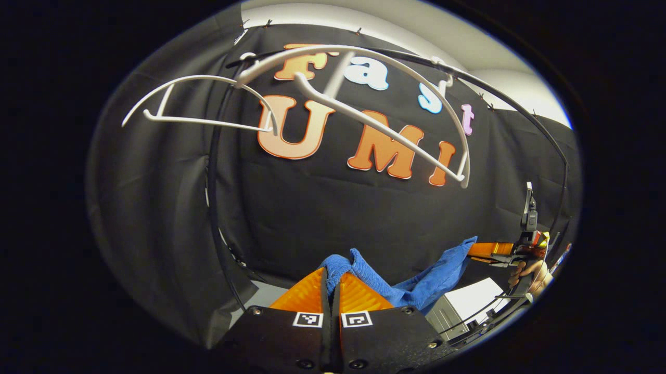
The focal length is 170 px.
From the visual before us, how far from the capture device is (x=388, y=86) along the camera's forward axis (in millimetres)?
600

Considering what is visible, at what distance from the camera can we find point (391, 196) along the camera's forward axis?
794 millimetres

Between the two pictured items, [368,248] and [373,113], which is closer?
[373,113]

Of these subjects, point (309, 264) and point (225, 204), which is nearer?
point (225, 204)

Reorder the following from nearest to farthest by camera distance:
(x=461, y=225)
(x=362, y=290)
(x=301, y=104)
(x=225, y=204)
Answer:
(x=362, y=290) → (x=301, y=104) → (x=225, y=204) → (x=461, y=225)

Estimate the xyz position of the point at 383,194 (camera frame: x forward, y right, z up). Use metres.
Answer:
(0.786, 0.247, -0.022)

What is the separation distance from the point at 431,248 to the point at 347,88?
121.2cm

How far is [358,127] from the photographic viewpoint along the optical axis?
2.137ft

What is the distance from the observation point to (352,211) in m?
0.81

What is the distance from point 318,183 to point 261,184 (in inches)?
10.35

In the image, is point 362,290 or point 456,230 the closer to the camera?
point 362,290

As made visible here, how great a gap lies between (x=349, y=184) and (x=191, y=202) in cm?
73.2

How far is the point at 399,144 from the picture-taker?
27.60 inches

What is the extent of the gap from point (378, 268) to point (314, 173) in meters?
0.84

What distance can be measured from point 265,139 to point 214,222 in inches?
18.83

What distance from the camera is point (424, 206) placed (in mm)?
830

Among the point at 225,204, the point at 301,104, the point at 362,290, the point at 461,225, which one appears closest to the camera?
the point at 362,290

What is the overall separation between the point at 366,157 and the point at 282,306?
701mm

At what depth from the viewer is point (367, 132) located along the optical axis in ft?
2.18

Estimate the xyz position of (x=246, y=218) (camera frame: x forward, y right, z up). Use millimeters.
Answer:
(785, -457, -174)

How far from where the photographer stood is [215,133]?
0.22m

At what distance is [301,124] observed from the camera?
2.015 feet

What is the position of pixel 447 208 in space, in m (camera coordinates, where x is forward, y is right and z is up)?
(0.840, 0.702, -0.125)
